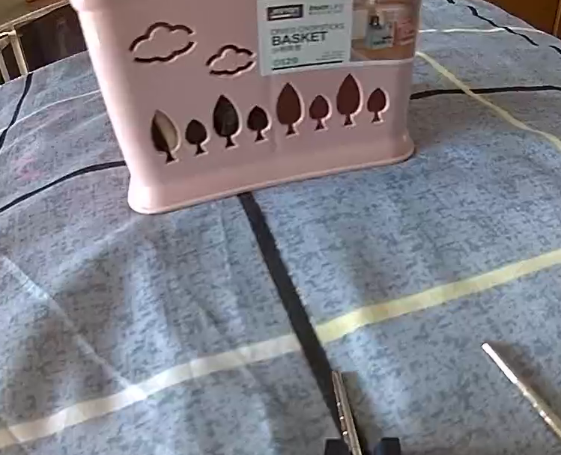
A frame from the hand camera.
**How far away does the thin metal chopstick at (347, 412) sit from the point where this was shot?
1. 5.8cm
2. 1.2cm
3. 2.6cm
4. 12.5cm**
4.

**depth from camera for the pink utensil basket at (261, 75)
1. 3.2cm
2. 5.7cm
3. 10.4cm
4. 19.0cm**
4.

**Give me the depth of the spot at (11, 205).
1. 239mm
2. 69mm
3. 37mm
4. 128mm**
1.

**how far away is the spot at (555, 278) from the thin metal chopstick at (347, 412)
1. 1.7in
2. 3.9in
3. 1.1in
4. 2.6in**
2.

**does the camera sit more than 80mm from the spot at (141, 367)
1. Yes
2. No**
1.

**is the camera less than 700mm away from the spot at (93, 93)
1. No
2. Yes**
2.

